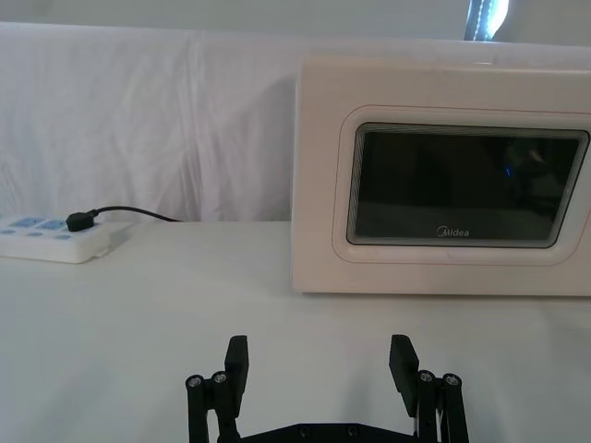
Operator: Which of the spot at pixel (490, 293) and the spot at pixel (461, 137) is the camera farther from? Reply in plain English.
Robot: Between the spot at pixel (490, 293) and the spot at pixel (461, 137), the object deeper in the scene is the spot at pixel (490, 293).
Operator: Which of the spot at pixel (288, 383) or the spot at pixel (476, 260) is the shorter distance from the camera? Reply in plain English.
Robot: In the depth comparison of the spot at pixel (288, 383) and the spot at pixel (476, 260), the closer one is the spot at pixel (288, 383).
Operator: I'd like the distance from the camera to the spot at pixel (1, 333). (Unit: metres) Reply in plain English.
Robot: The camera is separated from the spot at pixel (1, 333) by 0.344 m.
